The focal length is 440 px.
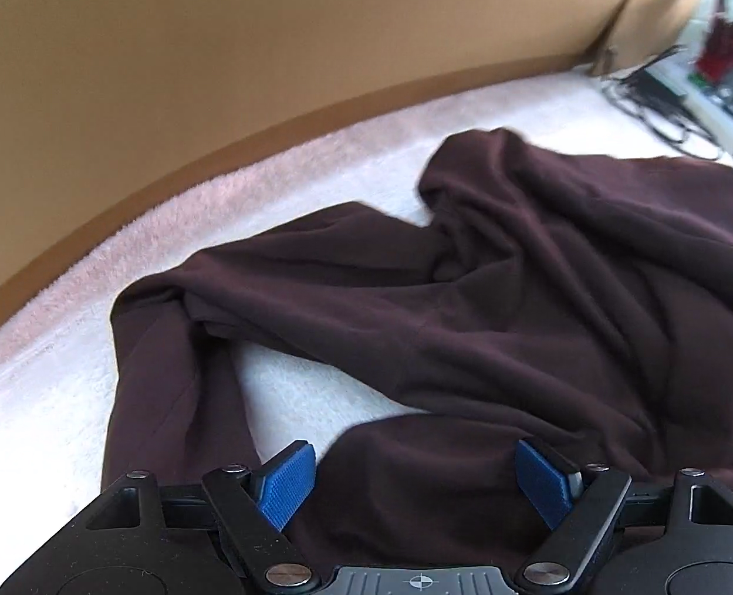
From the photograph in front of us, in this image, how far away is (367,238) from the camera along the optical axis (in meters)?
0.197

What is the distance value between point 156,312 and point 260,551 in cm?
15.2

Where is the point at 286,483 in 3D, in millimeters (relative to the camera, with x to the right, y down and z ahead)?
(-22, 49, 108)

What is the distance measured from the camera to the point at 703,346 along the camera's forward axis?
0.152m

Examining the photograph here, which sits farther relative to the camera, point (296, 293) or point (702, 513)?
point (296, 293)

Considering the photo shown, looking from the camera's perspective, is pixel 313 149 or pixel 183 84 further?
pixel 313 149

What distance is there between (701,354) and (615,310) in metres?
0.047

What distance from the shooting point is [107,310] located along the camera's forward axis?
202mm

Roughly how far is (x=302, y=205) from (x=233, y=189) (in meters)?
0.045

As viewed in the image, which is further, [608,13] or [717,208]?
[608,13]

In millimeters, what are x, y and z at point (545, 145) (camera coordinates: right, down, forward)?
(132, -119, 297)

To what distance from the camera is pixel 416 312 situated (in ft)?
0.605

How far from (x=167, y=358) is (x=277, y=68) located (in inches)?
5.76

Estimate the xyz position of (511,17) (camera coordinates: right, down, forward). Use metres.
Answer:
(0.096, -0.203, 0.252)

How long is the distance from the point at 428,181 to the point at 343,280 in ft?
0.228

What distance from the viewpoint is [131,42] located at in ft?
0.431

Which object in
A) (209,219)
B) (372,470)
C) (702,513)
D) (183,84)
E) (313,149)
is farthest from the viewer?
(313,149)

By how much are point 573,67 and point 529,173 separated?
27.9 cm

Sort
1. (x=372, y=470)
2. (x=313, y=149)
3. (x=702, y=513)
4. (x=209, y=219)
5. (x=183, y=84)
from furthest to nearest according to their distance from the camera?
1. (x=313, y=149)
2. (x=209, y=219)
3. (x=183, y=84)
4. (x=372, y=470)
5. (x=702, y=513)

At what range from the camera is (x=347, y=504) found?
14.2 centimetres

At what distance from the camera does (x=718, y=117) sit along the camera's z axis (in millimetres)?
382

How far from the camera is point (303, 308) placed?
0.591 ft

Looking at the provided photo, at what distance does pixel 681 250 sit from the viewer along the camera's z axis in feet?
0.536
